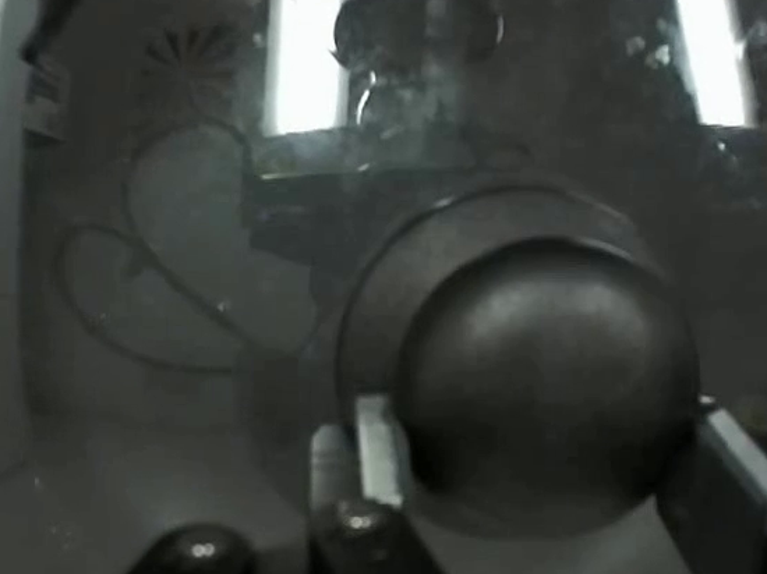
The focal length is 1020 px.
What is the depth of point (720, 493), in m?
0.146
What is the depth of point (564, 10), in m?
0.198
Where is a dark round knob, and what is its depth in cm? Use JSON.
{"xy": [544, 388], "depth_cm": 15.8}
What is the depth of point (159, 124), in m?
0.198
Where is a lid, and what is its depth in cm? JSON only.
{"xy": [402, 9], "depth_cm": 19.5}
